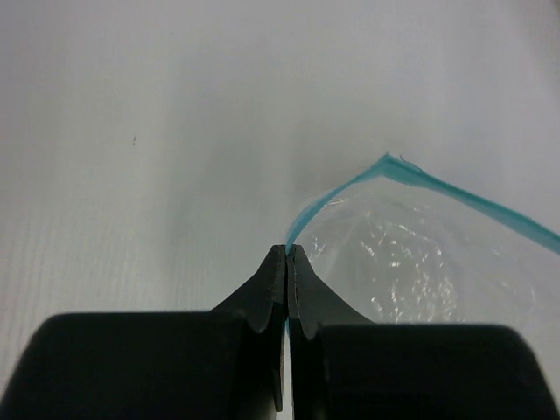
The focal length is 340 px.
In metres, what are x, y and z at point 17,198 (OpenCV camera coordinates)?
(-0.158, -0.007, 0.200)

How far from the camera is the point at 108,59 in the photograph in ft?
0.71

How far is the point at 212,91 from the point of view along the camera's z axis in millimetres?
233

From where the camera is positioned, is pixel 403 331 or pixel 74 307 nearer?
pixel 403 331

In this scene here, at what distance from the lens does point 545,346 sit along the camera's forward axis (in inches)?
11.71

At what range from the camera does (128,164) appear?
0.712 ft

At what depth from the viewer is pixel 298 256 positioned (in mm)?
127

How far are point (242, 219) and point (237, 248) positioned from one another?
0.067 feet

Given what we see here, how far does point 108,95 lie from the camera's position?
0.22 metres

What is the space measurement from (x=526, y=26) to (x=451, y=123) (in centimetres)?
13.0

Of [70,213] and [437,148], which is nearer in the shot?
[70,213]

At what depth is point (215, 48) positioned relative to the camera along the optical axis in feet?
0.77

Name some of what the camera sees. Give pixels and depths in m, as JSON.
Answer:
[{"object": "zip-top bag", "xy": [411, 254], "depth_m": 0.257}]

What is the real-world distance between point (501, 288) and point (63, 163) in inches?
13.19

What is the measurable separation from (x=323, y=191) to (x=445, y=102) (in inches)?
5.28

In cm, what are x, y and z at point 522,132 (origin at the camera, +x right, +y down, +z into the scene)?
(21.3, -7.0, 30.2)

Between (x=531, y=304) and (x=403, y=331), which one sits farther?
(x=531, y=304)

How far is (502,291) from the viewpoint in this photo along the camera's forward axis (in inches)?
10.95
